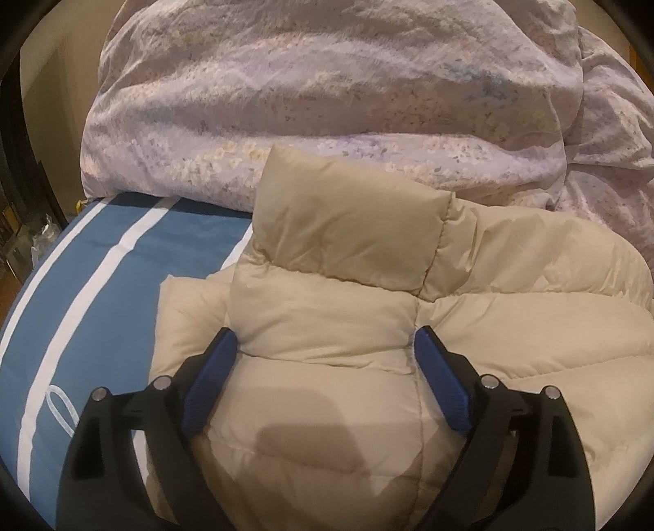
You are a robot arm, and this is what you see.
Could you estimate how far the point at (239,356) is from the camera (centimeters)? roughly 11 cm
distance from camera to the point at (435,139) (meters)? roughly 0.16 m
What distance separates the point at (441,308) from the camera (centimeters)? roughly 12 cm
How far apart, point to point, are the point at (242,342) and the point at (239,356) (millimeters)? roughly 7 mm
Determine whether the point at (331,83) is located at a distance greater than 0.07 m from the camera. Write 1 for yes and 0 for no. 1
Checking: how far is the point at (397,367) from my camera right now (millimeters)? roughly 106 mm
